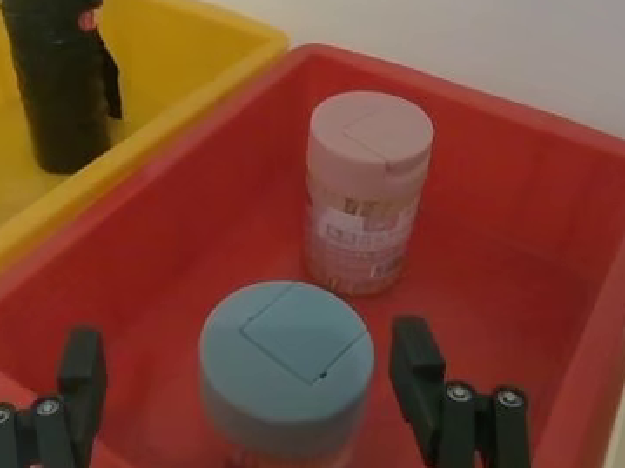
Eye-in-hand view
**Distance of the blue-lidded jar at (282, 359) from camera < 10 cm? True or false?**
False.

